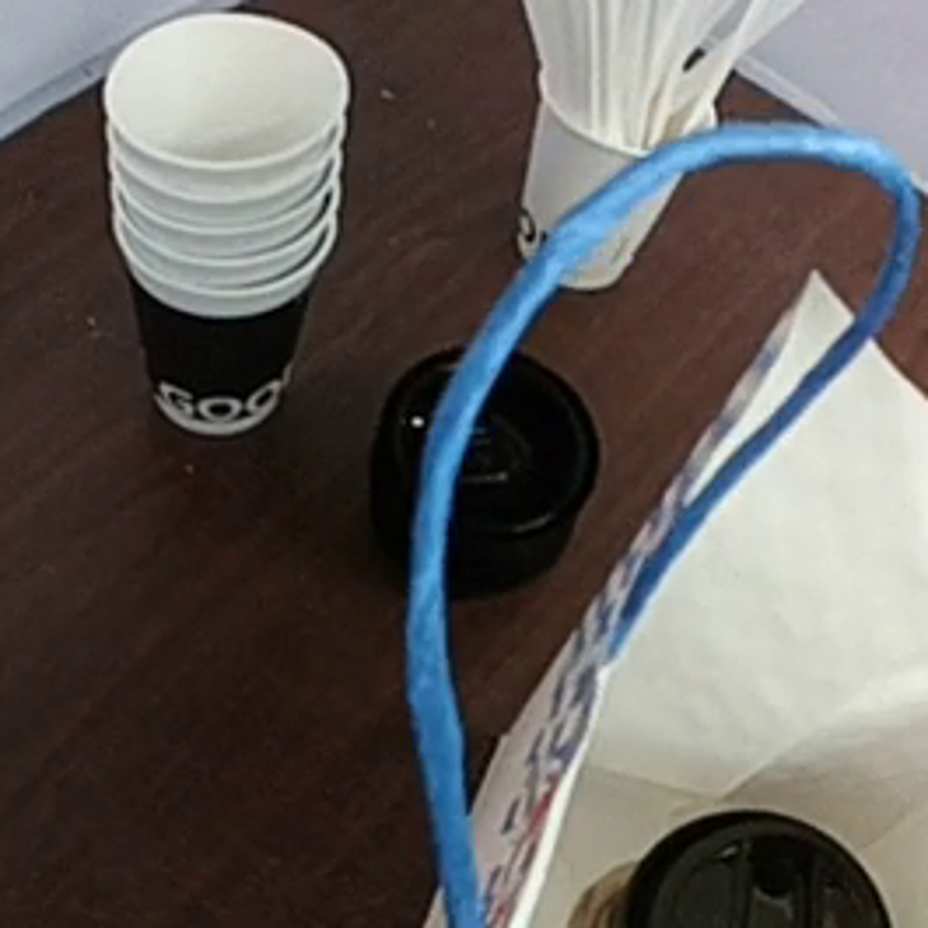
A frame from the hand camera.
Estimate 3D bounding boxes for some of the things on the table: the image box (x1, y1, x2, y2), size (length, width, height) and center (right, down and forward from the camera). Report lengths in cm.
- stacked paper cup: [105, 14, 350, 438]; [8.6, 8.4, 17.4]; [-10.0, -8.7, 47.8] cm

